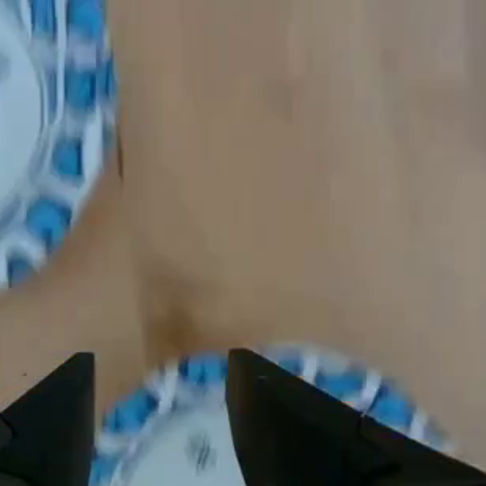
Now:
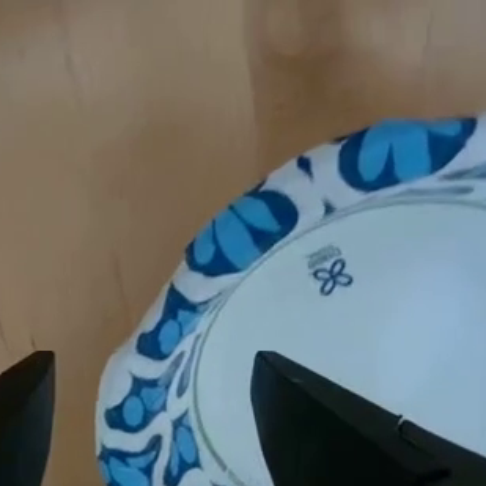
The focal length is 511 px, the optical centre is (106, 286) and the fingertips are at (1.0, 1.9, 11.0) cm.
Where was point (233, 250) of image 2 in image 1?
[127, 424]
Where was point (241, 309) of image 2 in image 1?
[141, 481]
